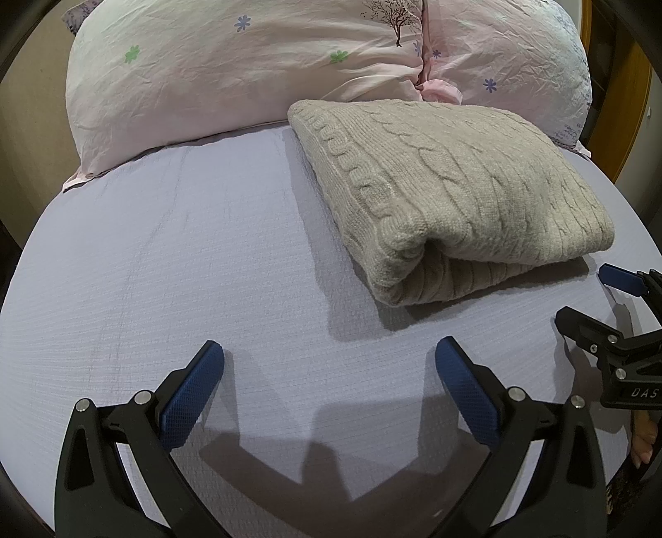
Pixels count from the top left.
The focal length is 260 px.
Prompt: What distance separates the point at 173,176 from the camera? Round it. Don't use digits.
Response: Twenty centimetres.

Prompt: Looking at this photo, what's the depth of the lavender bed sheet at 186,269? Round it. Don't use digits.
Response: Fourteen centimetres.

Prompt: Tell me the distance from the viewpoint to the point at 547,325. Round it. Don't use digits.
Response: Twelve centimetres.

Prompt: Out of the point at 405,317 and the point at 504,111, which one is the farther away?
Response: The point at 504,111.

